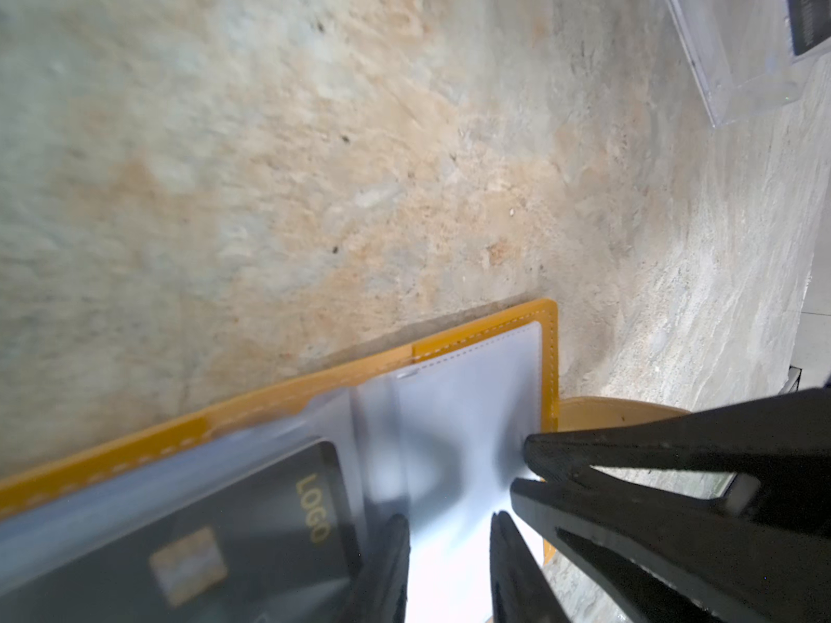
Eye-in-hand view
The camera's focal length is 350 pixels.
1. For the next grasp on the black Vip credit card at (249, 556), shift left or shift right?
It's left for the black Vip credit card at (249, 556).
